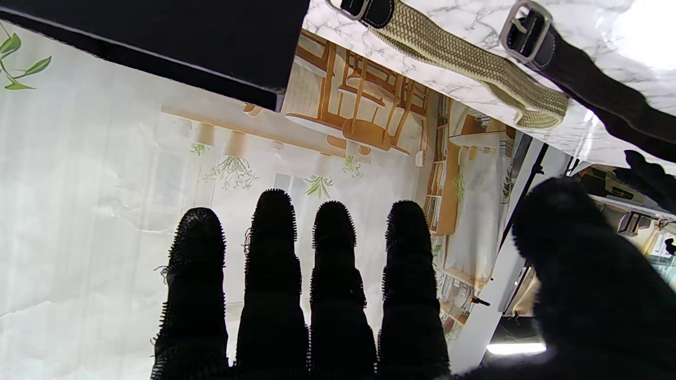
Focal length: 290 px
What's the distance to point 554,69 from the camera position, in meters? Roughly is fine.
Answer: 0.28 m, roughly.
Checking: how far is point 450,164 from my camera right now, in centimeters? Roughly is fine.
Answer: Looks like 105 cm.
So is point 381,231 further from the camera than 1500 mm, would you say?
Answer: no
